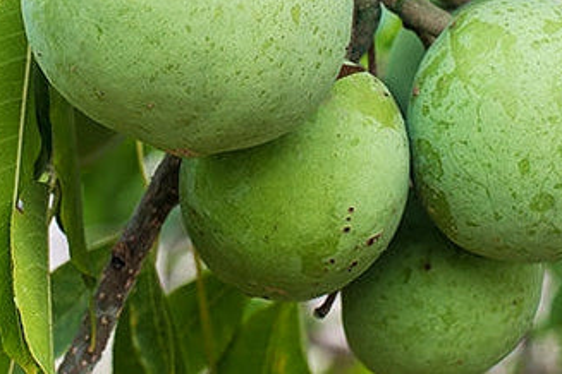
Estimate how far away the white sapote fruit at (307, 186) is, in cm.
60.8
